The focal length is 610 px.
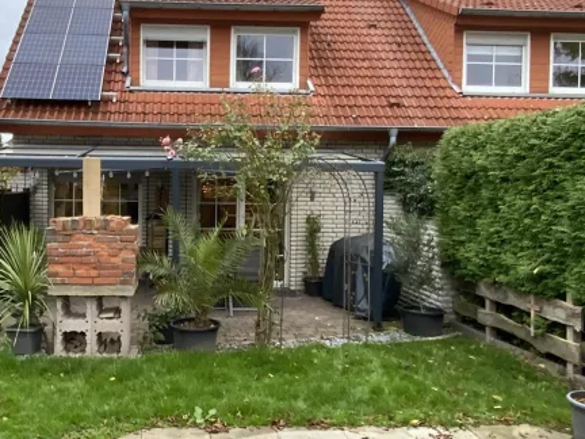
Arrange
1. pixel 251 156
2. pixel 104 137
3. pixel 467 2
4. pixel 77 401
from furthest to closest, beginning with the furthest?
pixel 467 2 → pixel 104 137 → pixel 251 156 → pixel 77 401

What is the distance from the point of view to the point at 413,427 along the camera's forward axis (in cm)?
524

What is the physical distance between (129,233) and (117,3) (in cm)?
741

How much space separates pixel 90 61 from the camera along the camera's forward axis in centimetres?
1053

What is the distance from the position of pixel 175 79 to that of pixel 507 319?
6.99 m

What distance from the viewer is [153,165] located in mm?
8137

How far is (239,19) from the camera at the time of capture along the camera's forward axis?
36.6ft

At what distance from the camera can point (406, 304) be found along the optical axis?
875 centimetres

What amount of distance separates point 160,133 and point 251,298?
449 centimetres

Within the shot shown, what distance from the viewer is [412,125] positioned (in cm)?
1113

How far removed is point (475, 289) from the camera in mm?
8481

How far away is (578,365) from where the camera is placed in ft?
21.6

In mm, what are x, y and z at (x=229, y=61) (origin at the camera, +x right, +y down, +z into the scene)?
(-1189, -2950, 11262)

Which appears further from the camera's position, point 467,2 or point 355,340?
point 467,2

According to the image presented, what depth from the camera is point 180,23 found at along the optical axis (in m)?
11.0

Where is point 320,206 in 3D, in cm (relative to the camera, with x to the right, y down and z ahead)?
(47, -25, 1141)

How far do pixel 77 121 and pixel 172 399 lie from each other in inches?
241

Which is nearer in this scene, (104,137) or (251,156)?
(251,156)

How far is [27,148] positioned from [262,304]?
5.47 metres

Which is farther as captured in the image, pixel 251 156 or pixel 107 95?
pixel 107 95

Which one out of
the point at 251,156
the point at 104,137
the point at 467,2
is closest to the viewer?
the point at 251,156

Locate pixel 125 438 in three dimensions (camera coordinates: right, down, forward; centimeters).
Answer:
(-128, 167, 458)

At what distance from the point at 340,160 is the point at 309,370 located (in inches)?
140
